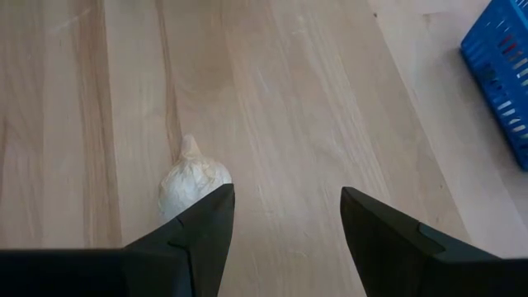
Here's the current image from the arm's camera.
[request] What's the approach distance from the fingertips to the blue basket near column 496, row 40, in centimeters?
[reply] 12.5 cm
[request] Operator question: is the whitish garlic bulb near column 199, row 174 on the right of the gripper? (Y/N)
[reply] N
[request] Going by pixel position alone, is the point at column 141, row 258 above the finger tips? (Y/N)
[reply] N
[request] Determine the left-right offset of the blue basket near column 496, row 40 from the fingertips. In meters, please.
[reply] right 0.166 m
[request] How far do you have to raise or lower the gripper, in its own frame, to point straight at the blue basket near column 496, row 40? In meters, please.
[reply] up 0.062 m
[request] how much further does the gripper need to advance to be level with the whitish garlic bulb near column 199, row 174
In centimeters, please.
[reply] 3.7 cm
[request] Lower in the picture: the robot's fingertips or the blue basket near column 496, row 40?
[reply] the robot's fingertips
